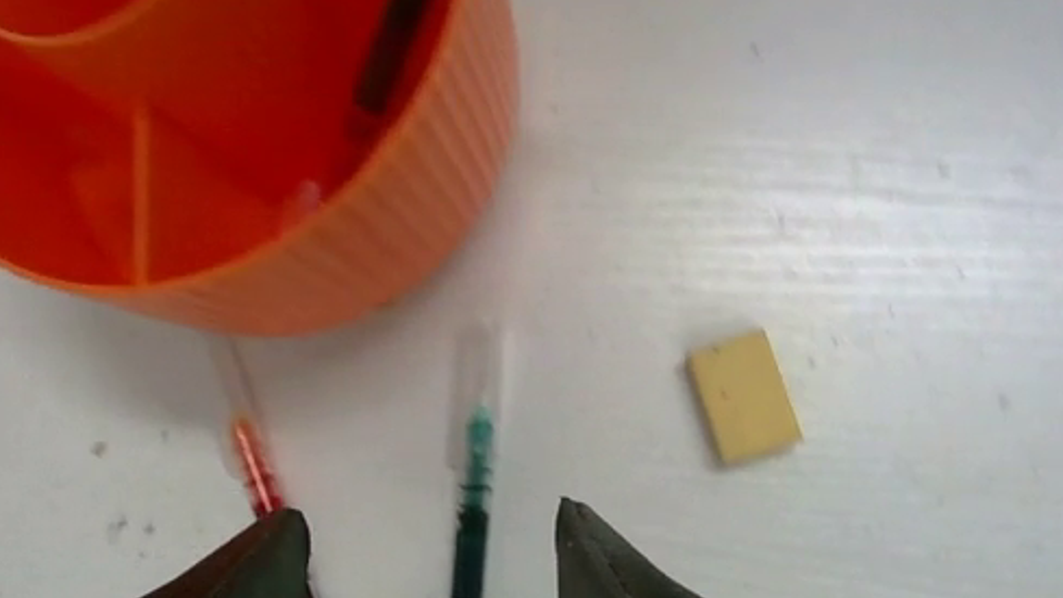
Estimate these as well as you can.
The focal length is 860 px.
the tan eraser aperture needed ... 22 mm
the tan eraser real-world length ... 33 mm
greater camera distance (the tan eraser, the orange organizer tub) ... the tan eraser
